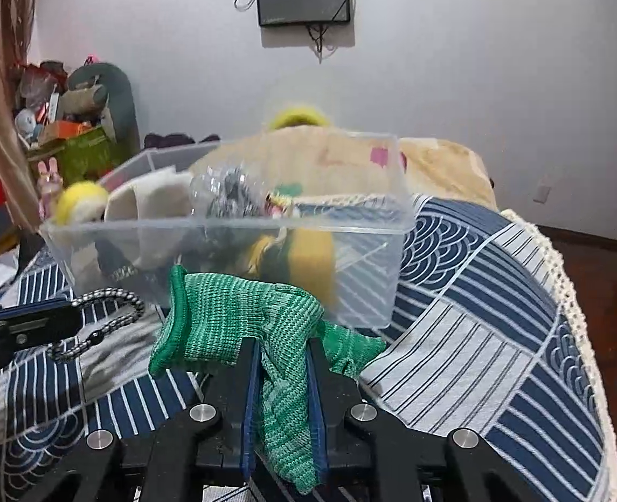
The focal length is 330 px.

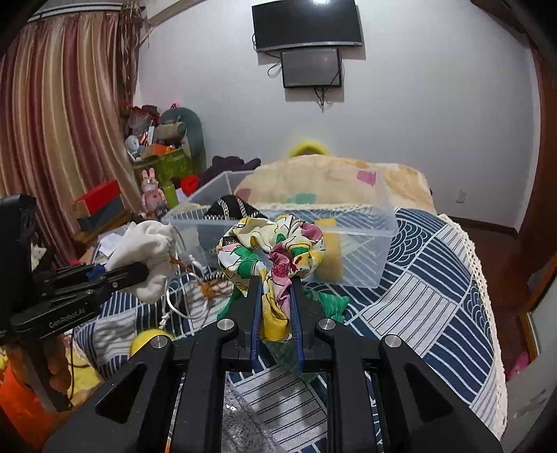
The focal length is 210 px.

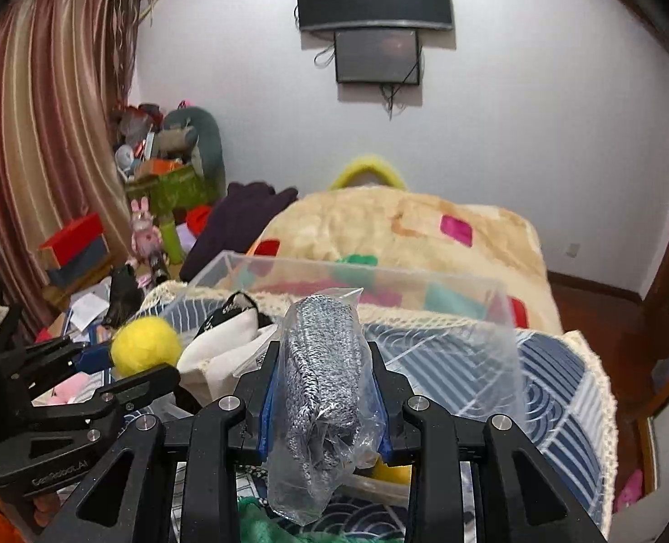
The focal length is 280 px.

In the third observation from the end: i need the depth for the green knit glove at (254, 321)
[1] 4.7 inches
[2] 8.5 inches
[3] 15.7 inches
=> [1]
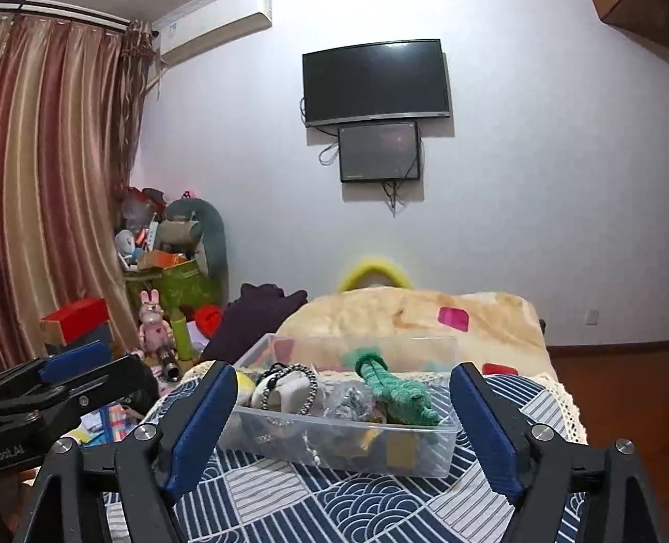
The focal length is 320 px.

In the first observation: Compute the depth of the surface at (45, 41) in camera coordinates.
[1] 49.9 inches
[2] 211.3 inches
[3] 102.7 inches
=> [1]
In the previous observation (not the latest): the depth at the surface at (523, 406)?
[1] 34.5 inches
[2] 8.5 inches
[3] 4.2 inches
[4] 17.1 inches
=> [3]
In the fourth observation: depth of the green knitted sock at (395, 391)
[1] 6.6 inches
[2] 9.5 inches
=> [2]
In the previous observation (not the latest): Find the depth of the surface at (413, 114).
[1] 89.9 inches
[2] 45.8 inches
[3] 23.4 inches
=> [2]
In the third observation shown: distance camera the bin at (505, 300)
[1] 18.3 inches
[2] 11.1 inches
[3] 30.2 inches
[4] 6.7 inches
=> [4]
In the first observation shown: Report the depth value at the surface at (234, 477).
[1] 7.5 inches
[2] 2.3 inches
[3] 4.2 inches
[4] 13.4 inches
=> [2]
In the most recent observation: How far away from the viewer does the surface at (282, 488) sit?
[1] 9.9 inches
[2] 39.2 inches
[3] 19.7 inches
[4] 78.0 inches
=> [1]
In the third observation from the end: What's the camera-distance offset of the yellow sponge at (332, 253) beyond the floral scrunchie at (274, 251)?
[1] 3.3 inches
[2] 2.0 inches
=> [2]
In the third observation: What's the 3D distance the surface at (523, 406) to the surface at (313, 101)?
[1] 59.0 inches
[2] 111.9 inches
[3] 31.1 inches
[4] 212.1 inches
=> [1]
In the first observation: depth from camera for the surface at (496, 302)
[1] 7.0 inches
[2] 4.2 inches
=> [1]
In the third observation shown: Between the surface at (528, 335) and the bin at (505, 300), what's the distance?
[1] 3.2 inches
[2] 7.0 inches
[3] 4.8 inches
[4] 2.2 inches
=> [1]
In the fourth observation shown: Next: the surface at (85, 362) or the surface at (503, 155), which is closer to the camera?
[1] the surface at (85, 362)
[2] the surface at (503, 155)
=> [1]
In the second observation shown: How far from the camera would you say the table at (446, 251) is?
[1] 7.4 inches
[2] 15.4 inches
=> [1]
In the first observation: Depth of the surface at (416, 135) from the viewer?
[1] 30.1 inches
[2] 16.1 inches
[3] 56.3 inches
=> [3]
